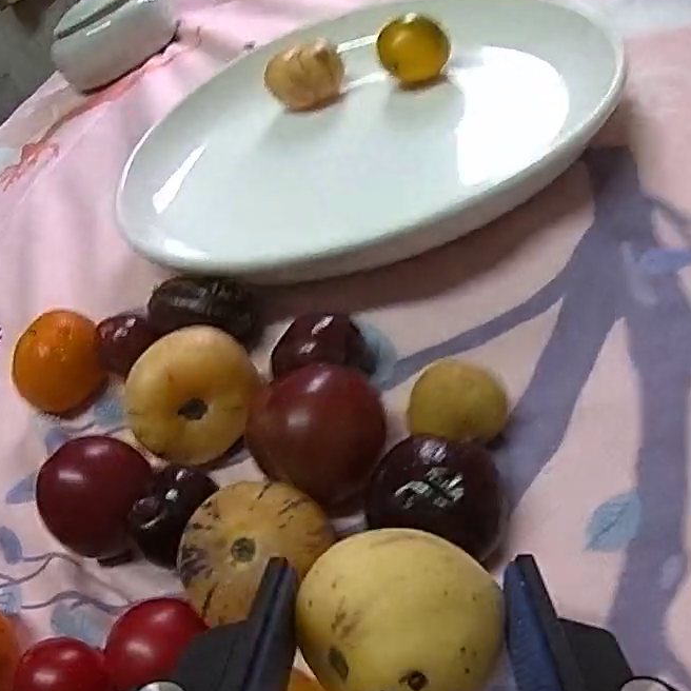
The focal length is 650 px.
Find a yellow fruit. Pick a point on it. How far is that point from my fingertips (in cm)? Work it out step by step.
Where the fingertips would meet: at (411, 589), depth ~ 12.9 cm
Yellow fruit: at (400, 628), depth ~ 10.0 cm
Forward = object depth - fingertip depth = 10.0 - 12.9 = -2.9 cm
Right of the fingertips ~ -0.2 cm
Down from the fingertips ~ -0.2 cm
Straight-line distance = sqrt(forward**2 + right**2 + down**2) = sqrt((-2.9)**2 + (-0.2)**2 + (-0.2)**2) = 2.9 cm
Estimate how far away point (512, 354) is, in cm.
20.8
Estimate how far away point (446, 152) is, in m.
0.278
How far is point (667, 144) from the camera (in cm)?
24.7
